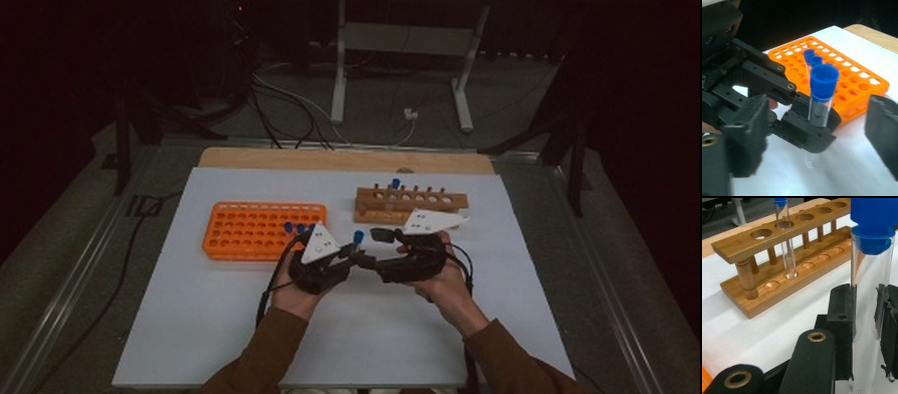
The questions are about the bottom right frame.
In this picture, how far from the camera is the blue cap located at (878, 209)?
Approximately 5.2 centimeters.
Estimate the camera's range to the point at (840, 364).
Approximately 8.0 centimeters.
Give me the range from the camera to the point at (745, 281).
Approximately 25.6 centimeters.
Can you tell how far the point at (769, 230) is from the camera?
Approximately 24.9 centimeters.
how far between the point at (845, 256) and the blue cap located at (878, 209)
Approximately 28.6 centimeters.
